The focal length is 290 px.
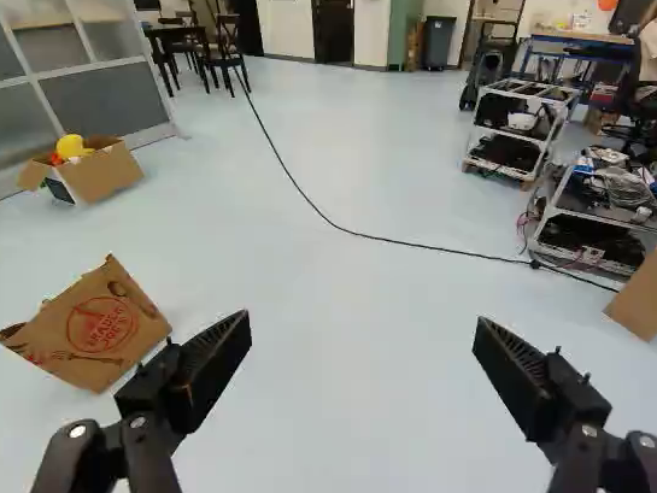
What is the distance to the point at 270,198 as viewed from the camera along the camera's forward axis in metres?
2.097

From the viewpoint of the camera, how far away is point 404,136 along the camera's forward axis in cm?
291.6

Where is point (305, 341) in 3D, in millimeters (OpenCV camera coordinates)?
(-91, 379, 1152)

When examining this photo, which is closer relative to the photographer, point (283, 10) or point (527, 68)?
point (527, 68)

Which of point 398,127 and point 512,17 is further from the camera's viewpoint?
point 512,17

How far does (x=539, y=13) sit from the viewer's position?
4425 millimetres

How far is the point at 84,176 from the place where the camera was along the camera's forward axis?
2.040 meters

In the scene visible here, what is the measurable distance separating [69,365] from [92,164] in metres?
1.572

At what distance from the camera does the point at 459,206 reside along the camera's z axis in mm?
1829

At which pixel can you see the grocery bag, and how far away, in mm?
[97, 328], 1057 mm

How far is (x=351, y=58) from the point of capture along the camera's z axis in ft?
21.763

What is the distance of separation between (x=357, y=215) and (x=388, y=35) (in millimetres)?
5599

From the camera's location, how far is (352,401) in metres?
0.946

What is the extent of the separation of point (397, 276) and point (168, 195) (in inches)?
68.66

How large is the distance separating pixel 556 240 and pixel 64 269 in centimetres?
249.1

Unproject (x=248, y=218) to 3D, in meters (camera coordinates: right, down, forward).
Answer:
(-0.500, -0.174, 1.903)

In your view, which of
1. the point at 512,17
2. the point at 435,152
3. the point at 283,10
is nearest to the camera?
the point at 435,152

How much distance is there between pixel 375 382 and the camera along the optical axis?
3.232 ft
